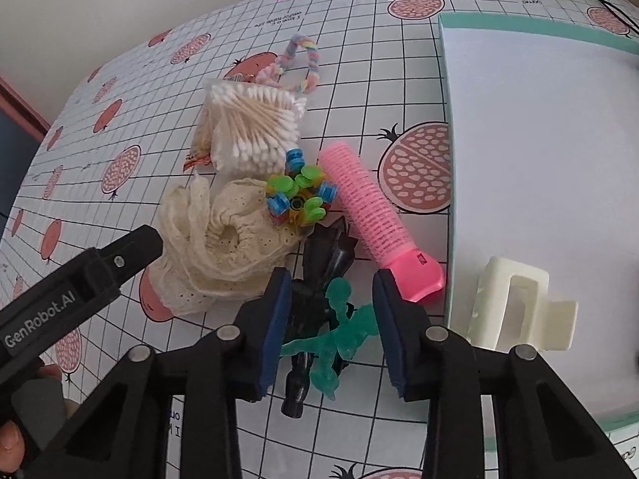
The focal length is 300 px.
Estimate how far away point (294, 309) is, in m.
0.140
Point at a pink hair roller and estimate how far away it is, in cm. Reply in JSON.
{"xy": [373, 214], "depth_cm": 15.3}
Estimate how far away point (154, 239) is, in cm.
13.8
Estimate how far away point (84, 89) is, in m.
0.546
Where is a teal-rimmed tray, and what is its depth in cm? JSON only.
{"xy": [540, 25], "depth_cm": 18.5}
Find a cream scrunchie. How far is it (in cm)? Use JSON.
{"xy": [219, 239], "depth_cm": 18.9}
